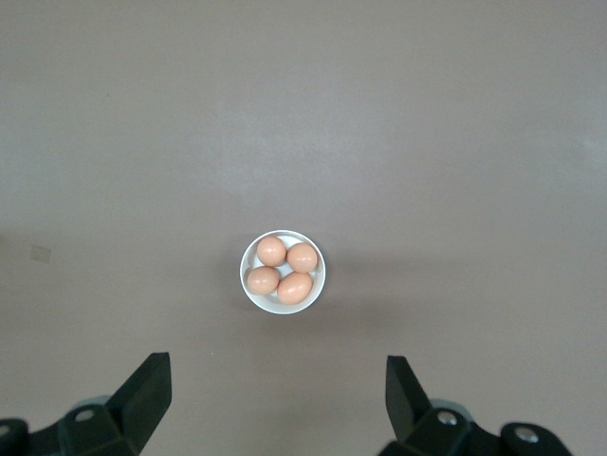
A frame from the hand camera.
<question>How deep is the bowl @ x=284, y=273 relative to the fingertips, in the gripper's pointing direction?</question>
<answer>~15 in</answer>
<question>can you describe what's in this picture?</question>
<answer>a small round white bowl holding four brown eggs sits on a plain greyish surface. two dark gripper fingers poke in from the bottom corners, and there's a faint small square mark on the surface off to the left.</answer>
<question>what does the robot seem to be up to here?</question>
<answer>probably reaching for the eggs or their bowl</answer>
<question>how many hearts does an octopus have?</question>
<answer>an octopus has three hearts.</answer>
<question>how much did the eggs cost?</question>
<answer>i can't tell the price from a photo.</answer>
